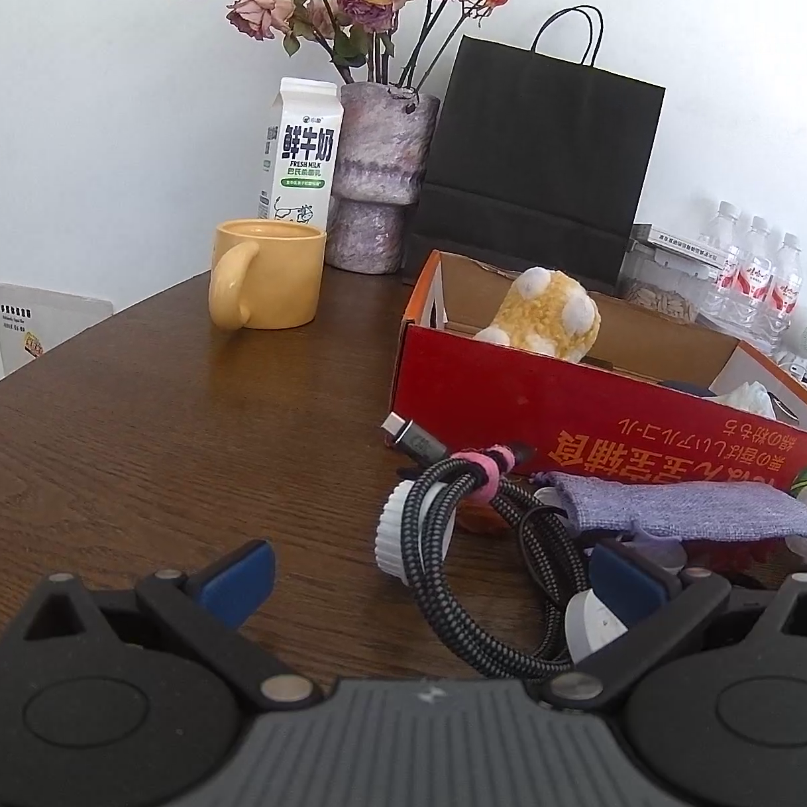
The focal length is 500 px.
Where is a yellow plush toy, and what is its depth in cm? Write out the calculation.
Location: (546, 318)
Endpoints: (501, 301), (600, 325)
Size in pixels = √((600 − 501)² + (325 − 301)²) = 102 px
Physical size ≈ 6.0 cm
Depth = focal length × physical size / size in pixels = 500 × 6.0 / 102 = 29.4 cm
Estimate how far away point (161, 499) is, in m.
0.195
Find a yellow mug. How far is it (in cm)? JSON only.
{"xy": [268, 275], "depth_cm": 35.7}
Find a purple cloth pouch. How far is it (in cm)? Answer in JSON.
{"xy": [688, 510], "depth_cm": 19.1}
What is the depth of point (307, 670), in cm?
14.4
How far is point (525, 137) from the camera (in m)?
0.506
